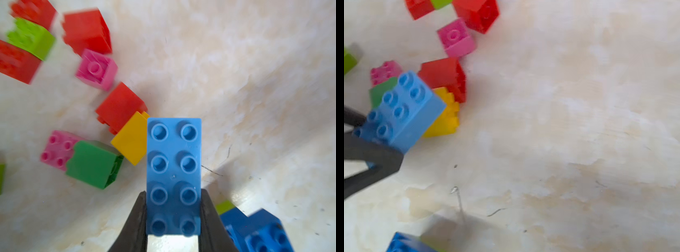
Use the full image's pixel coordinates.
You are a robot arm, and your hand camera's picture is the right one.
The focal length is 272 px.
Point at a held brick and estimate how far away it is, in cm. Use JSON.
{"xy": [405, 110], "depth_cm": 18.2}
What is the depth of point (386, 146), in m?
0.180
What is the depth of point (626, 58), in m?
0.256
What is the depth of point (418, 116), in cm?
18.5
